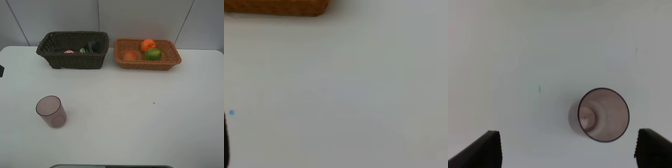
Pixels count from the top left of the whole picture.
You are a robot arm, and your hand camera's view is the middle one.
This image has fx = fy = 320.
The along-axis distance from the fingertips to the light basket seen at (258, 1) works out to 39 centimeters.
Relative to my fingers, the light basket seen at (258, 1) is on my left.
